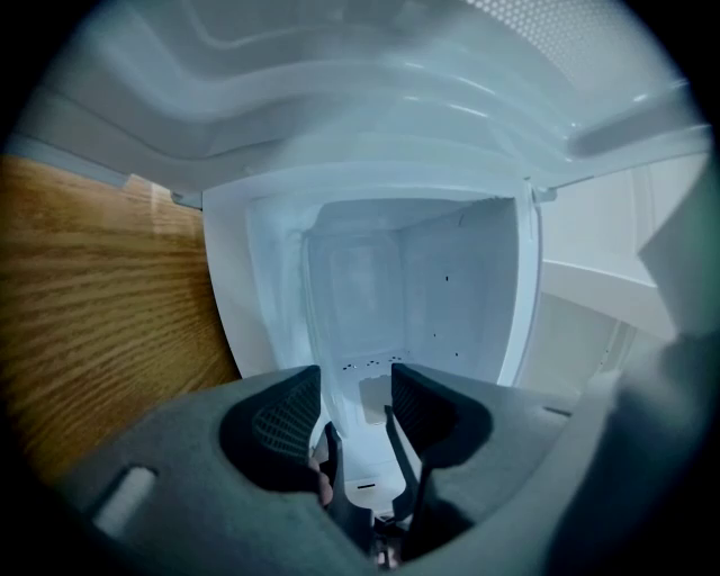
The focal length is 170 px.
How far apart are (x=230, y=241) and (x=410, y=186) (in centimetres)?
10.1

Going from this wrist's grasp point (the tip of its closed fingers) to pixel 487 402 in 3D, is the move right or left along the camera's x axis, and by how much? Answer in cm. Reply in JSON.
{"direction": "right", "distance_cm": 3.8}

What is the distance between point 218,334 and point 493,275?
222 mm

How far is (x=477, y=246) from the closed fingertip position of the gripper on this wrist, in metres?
0.141

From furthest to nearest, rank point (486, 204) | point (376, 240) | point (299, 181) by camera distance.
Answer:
point (376, 240) → point (486, 204) → point (299, 181)

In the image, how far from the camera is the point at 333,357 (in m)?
0.351

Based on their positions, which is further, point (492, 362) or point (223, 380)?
point (492, 362)

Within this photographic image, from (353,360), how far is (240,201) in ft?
1.163

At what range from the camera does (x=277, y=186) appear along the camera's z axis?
72 millimetres

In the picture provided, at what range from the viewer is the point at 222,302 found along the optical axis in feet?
0.251

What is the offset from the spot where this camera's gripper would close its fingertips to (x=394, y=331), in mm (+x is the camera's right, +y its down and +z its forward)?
(68, 48, 253)

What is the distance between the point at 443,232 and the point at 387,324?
0.746 ft

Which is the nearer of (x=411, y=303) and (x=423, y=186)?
(x=423, y=186)

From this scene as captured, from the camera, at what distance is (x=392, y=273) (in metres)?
0.341

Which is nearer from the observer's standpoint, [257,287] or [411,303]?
[257,287]

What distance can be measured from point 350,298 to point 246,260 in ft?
0.887

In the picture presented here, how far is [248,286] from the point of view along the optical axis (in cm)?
7.7

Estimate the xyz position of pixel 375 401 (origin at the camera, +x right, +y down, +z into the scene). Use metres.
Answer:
(0.027, 0.201, 0.262)

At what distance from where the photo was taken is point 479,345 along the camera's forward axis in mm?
155

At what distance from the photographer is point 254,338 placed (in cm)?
8.2

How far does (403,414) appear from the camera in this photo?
0.078 meters

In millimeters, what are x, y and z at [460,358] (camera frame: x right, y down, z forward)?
(136, 98, 199)

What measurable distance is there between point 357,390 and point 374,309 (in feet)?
0.531

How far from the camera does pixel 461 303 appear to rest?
189 mm

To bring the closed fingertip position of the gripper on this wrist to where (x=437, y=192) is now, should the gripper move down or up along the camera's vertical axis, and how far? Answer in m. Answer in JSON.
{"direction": "up", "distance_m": 0.115}

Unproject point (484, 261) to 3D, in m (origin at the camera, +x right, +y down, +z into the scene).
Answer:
(0.115, -0.022, 0.136)

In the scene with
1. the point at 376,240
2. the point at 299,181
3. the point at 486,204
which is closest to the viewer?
the point at 299,181
